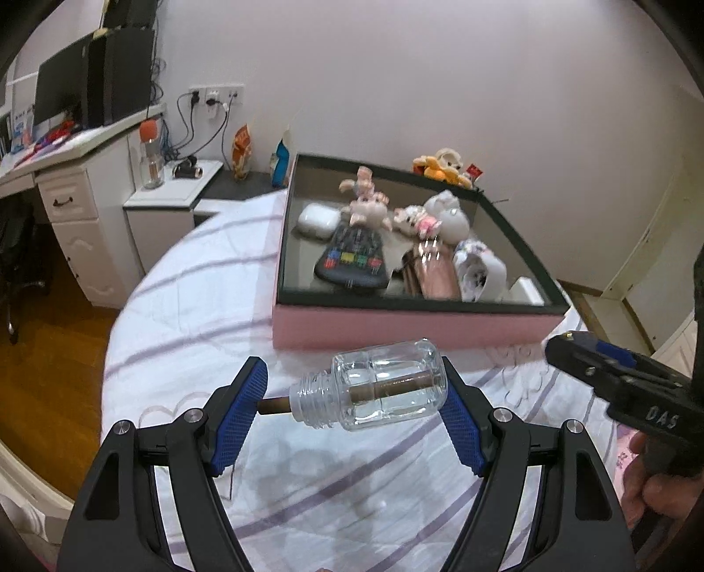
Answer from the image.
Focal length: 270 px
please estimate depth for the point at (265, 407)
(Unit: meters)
Approx. 0.102 m.
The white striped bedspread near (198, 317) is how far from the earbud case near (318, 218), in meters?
Approx. 0.152 m.
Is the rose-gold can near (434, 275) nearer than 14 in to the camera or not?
Yes.
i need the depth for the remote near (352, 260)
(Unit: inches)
Approx. 6.8 in.
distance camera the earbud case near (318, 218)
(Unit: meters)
Approx. 0.268 m.
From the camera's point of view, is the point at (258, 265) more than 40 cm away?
No.
